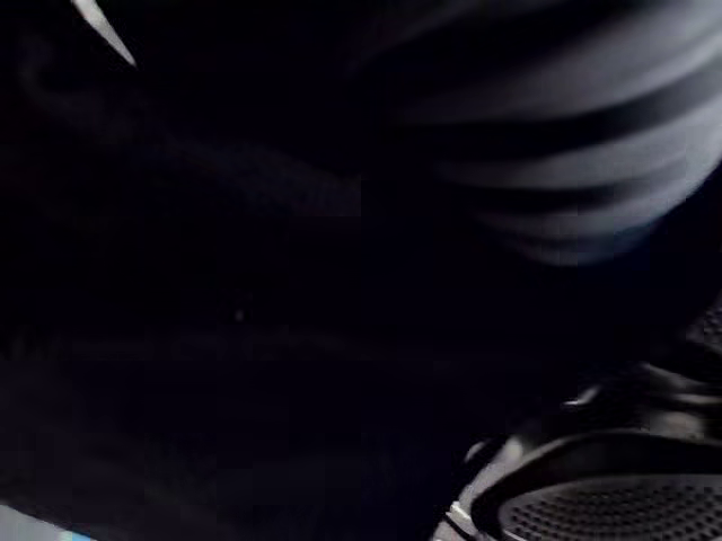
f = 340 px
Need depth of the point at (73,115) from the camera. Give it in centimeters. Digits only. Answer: 8.9
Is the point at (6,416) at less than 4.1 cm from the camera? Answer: No
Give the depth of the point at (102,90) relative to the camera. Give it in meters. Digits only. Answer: 0.088
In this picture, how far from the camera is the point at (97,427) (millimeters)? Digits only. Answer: 85
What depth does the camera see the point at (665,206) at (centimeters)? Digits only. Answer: 6.9
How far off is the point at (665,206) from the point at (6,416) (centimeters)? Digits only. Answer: 16.0
